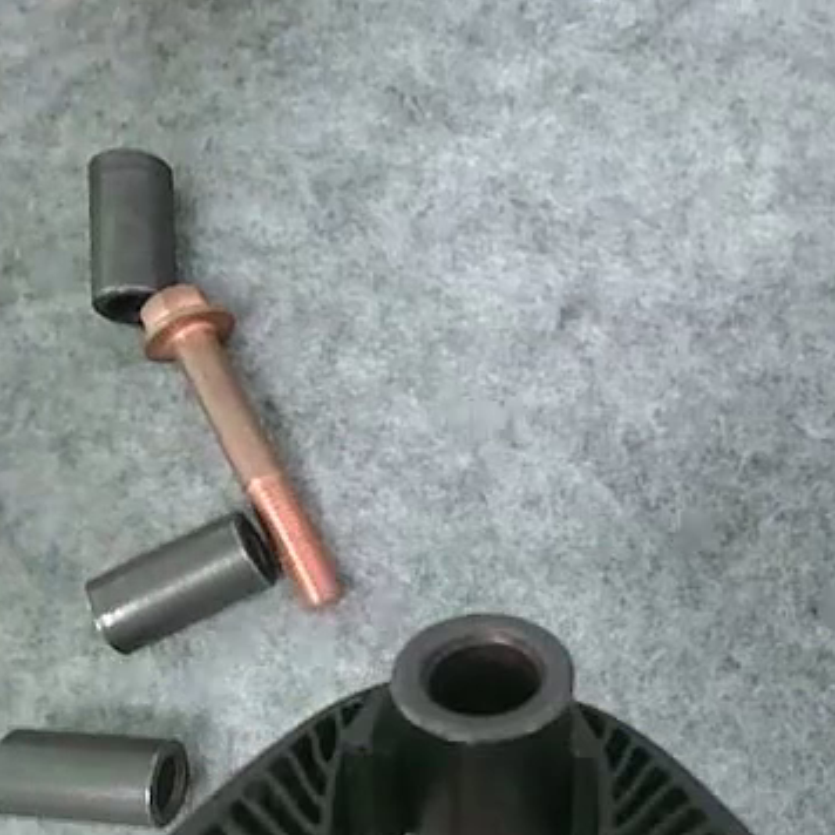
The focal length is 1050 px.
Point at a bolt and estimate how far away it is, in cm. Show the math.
Pixel: (186, 329)
Edges: (161, 291), (335, 566)
Size in the image = sqrt((335 - 161)^2 + (566 - 291)^2) = 325 px
Actual size ≈ 6.9 cm
Distance = focal length * actual size / size in the image = 1050 * 6.9 / 325 = 22.3 cm
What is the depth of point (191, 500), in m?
0.234
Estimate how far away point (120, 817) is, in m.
0.208
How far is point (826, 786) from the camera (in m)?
0.213
